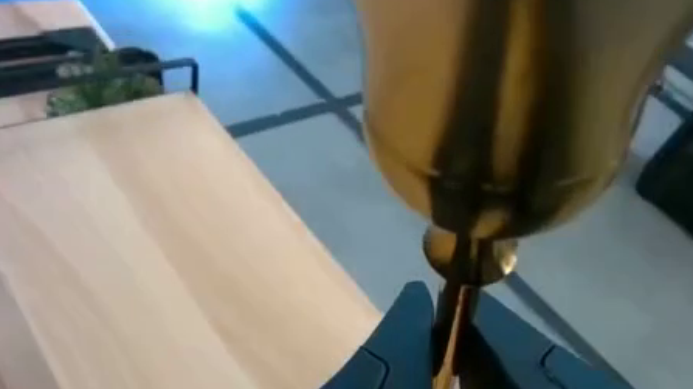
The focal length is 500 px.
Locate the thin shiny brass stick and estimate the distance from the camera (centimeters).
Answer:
[487,120], 6.2 centimeters

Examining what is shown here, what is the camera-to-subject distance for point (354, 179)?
1942 mm

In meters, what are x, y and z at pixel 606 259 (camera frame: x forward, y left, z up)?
(1.925, -1.054, -0.261)

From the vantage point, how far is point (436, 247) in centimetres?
8.6

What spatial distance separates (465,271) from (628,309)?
201.5 cm

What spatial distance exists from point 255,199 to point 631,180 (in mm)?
2431

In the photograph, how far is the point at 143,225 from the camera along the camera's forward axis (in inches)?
15.20

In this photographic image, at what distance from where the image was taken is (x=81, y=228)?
37.3 centimetres

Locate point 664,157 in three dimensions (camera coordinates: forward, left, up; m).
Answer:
(2.154, -1.445, 0.173)

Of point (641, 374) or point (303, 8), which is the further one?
point (303, 8)

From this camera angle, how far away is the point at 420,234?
1807 millimetres

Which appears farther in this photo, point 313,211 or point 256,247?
point 313,211

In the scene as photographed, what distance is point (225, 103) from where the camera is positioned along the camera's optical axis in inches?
82.01

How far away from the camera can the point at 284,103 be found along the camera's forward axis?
7.106 feet

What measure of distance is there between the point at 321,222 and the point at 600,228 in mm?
1206

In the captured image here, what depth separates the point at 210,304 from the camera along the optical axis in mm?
353

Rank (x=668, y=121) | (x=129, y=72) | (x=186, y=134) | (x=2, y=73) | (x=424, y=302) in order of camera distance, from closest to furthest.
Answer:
(x=424, y=302)
(x=186, y=134)
(x=129, y=72)
(x=2, y=73)
(x=668, y=121)

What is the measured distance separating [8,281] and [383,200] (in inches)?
62.93
